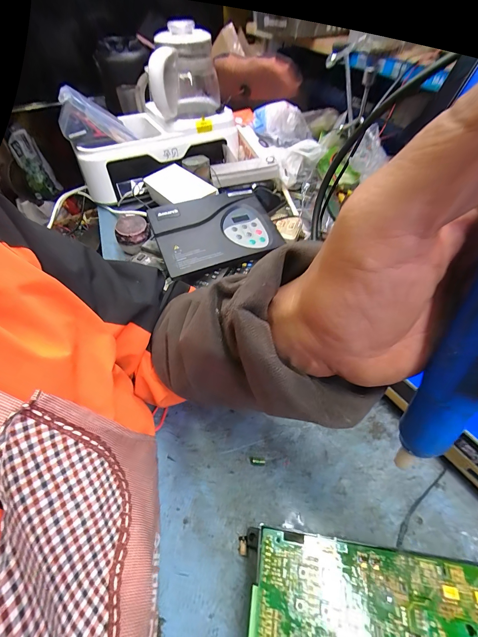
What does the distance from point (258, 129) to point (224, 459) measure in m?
0.683

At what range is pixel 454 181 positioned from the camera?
6.9 centimetres

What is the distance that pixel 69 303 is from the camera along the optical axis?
0.673 ft

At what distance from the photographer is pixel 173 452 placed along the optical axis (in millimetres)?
318

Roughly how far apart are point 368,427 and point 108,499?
0.923 feet

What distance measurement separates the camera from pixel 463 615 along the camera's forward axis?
19.9 centimetres

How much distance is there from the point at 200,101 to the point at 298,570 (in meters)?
0.822

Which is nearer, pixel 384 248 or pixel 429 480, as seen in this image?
pixel 384 248

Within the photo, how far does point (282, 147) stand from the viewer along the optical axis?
25.19 inches

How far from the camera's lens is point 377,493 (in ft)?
0.955

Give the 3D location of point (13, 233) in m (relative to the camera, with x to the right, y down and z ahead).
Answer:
(-0.160, -0.061, 0.200)

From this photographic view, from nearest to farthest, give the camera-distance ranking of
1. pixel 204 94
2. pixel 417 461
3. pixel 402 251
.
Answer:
pixel 402 251 → pixel 417 461 → pixel 204 94

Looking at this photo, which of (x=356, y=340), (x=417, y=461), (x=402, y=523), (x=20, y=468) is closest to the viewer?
(x=356, y=340)

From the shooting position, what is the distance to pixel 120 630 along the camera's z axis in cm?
16.5

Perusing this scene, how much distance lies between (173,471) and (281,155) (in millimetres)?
646

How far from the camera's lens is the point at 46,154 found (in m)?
1.535

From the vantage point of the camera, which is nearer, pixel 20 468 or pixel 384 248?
pixel 384 248

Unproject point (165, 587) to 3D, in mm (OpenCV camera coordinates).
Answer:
(-64, 236, 247)

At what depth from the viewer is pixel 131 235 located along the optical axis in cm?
50.8

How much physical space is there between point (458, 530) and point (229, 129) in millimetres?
787

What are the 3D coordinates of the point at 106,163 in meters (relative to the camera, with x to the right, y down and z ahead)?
(-0.273, -0.318, 0.577)

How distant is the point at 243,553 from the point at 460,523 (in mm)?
214
